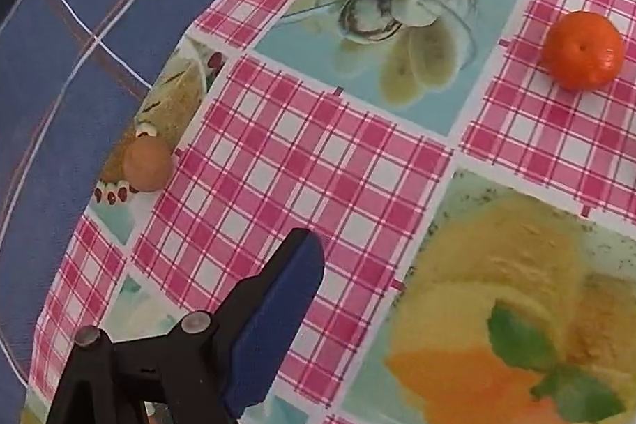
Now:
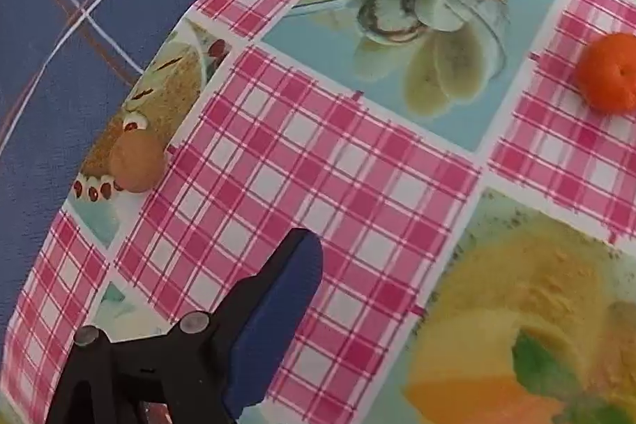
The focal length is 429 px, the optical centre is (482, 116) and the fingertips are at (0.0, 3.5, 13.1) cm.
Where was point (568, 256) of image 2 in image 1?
[540, 230]
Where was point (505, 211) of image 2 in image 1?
[476, 189]
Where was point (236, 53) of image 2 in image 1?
[232, 63]
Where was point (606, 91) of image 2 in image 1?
[570, 69]
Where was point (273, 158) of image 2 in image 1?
[266, 153]
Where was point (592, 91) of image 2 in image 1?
[558, 70]
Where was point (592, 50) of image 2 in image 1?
[555, 31]
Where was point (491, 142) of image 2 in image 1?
[462, 125]
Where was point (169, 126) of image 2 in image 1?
[176, 132]
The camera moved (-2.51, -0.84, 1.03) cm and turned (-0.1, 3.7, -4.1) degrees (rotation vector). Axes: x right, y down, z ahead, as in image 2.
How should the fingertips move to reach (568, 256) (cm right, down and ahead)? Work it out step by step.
Same point in image 1: (540, 230)
Lens distortion: small
Without the rotation = (540, 230) rotated by (0.1, -3.7, 4.1) degrees = (504, 231)
Disparity in x = 504 - 568 = -64 px
Pixels from centre = 504 - 482 = 22 px
Depth = (focal length * move right - pixels from centre * move ahead) / disparity = (429 * (-2.51) - 22 * 1.03) / (-64) = (-1076.79 - 22.66) / (-64) = -1099.45 / (-64) = 17.2 cm
Right of the camera: about 3.6 cm
Down from the camera: about 5.9 cm
From the fingertips = (right, down, depth) - fingertips = (3.6, 5.9, 17.2) - (0.0, 3.5, 13.1) = (3.6, 2.4, 4.1) cm
Would closing now pinch that exact spot? no
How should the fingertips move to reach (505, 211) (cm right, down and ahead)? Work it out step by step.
Same point in image 1: (476, 189)
Lens distortion: small
Without the rotation = (476, 189) rotated by (0.1, -3.7, 4.1) degrees = (443, 187)
Disparity in x = 443 - 505 = -62 px
Pixels from centre = 443 - 482 = -39 px
Depth = (focal length * move right - pixels from centre * move ahead) / disparity = (429 * (-2.51) - (-39) * 1.03) / (-62) = (-1076.79 - (-40.17)) / (-62) = -1036.62 / (-62) = 16.7 cm
Right of the camera = (x - centre x) * depth / focal length = (505 - 482) * 16.7 / 429 = 0.9 cm
Down from the camera = (y - centre y) * depth / focal length = (211 - 116) * 16.7 / 429 = 3.7 cm
From the fingertips = (right, down, depth) - fingertips = (0.9, 3.7, 16.7) - (0.0, 3.5, 13.1) = (0.9, 0.2, 3.6) cm
Would closing now pinch that exact spot? no
